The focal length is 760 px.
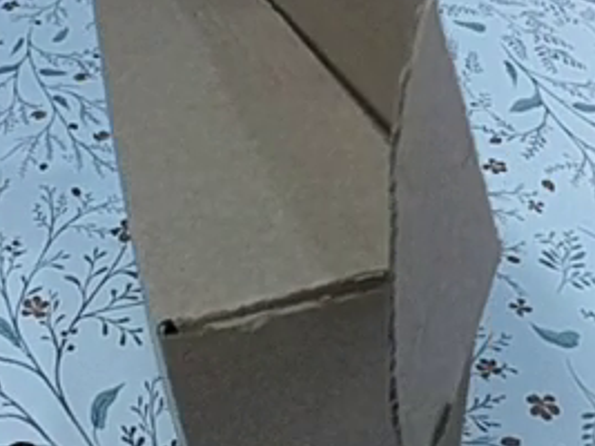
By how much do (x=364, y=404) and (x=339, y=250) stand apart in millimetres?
33

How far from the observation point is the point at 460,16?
2.227 ft

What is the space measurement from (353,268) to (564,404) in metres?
0.280

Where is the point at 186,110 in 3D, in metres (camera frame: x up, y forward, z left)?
(0.028, 0.188, 0.028)

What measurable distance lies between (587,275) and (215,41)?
30.4 centimetres

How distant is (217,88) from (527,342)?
0.879 feet

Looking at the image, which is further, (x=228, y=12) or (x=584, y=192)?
(x=584, y=192)

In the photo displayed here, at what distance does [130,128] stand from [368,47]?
2.39 inches

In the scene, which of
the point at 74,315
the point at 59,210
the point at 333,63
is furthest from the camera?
the point at 59,210

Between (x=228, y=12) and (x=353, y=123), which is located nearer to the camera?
(x=353, y=123)

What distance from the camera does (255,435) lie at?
0.146 m

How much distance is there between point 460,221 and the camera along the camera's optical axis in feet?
0.422

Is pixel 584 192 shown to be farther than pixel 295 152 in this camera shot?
Yes

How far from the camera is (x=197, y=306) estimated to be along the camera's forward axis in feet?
0.424

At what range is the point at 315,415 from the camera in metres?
0.147

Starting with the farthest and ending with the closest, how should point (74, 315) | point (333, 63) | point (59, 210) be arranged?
1. point (59, 210)
2. point (74, 315)
3. point (333, 63)

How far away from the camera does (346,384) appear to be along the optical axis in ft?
0.472

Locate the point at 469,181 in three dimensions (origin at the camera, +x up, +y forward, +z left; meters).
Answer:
(0.007, 0.129, -0.030)

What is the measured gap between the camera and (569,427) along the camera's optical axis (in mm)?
358

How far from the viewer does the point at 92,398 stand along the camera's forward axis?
363mm

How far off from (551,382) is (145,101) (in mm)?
278

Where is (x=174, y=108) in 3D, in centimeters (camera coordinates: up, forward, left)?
(2.8, 18.8, 3.1)

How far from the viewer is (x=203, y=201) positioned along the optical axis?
0.508 feet
